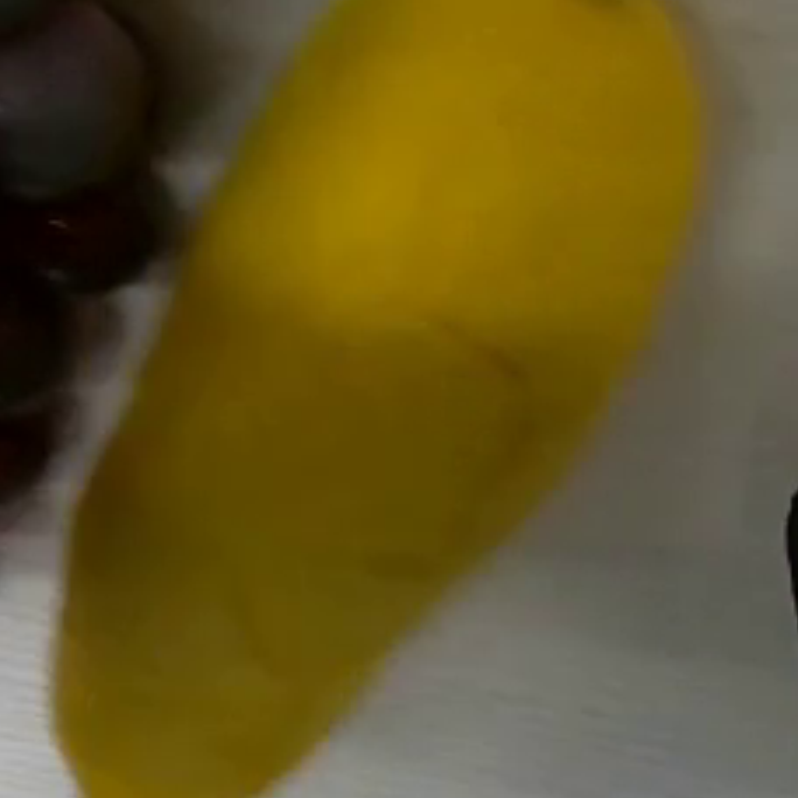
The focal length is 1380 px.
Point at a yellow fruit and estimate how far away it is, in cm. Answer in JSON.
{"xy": [435, 243], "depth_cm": 12.4}
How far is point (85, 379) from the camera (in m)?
0.184
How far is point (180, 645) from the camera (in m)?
0.148
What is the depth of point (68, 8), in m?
0.121
